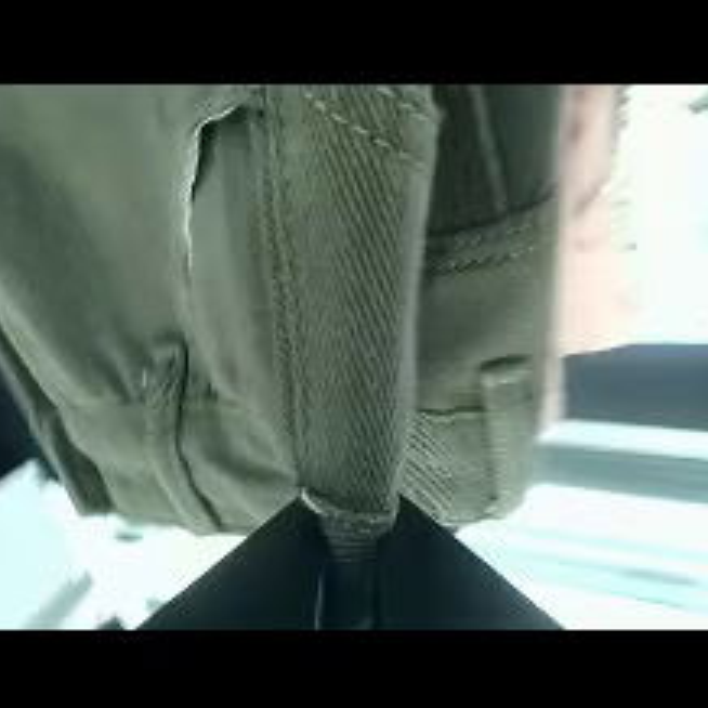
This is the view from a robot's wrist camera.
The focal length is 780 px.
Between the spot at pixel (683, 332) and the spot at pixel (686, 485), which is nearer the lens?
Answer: the spot at pixel (683, 332)
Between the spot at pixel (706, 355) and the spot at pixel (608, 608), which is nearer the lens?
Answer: the spot at pixel (706, 355)
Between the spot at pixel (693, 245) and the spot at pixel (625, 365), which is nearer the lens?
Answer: the spot at pixel (693, 245)
